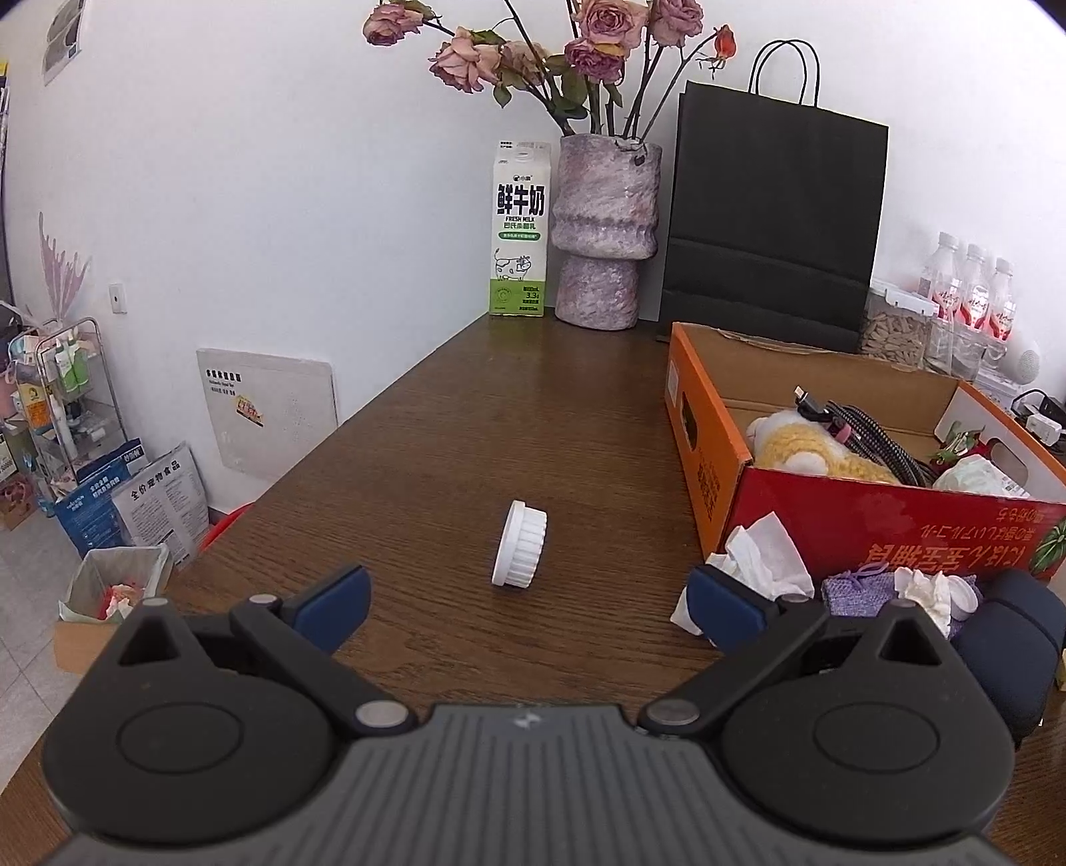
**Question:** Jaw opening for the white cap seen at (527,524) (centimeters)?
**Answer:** 1.8 cm.

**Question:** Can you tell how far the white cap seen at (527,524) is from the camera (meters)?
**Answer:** 0.217 m.

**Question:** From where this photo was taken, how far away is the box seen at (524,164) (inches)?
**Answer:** 21.4 in.

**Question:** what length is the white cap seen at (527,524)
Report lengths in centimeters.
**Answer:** 3.6 cm.

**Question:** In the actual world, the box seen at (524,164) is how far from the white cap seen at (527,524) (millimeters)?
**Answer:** 502 mm.

